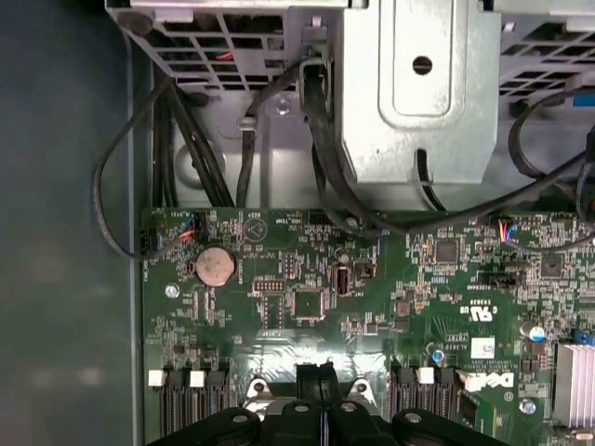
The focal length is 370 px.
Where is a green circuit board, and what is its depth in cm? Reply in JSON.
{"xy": [314, 295], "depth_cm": 19.8}
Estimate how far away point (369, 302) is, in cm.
19.8
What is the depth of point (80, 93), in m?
0.14
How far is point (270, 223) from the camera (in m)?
0.20
